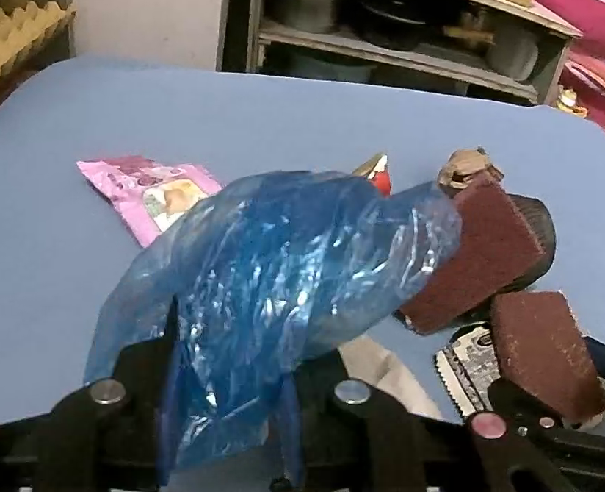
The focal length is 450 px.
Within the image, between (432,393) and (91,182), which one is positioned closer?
(432,393)

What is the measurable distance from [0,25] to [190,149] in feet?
1.856

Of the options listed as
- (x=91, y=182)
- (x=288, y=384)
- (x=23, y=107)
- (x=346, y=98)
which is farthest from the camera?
(x=346, y=98)

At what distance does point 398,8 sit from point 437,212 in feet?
3.217

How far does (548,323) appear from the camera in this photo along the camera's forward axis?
23.9 centimetres

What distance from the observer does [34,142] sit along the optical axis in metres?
0.305

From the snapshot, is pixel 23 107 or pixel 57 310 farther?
pixel 23 107

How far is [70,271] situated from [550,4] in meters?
1.493

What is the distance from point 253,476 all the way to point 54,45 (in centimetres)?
85.9

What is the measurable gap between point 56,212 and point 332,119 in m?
0.244

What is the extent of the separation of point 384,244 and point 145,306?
0.194ft

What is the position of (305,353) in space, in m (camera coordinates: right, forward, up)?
(0.001, 0.094, -0.023)

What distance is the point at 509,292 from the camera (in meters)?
0.250

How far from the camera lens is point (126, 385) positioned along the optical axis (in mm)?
79

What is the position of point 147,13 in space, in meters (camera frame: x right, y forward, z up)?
(-0.283, 0.733, 0.435)

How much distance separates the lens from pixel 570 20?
1.156 metres

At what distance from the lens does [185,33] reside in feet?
2.524

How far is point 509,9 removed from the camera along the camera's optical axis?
0.791 meters

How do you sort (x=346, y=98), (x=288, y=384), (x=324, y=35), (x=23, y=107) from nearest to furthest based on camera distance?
(x=288, y=384)
(x=23, y=107)
(x=346, y=98)
(x=324, y=35)

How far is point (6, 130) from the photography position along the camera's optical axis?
12.17 inches

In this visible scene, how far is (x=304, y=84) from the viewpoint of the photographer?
42.3 centimetres

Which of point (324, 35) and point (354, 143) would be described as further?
point (324, 35)

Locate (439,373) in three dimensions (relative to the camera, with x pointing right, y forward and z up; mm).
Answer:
(77, 236, -71)
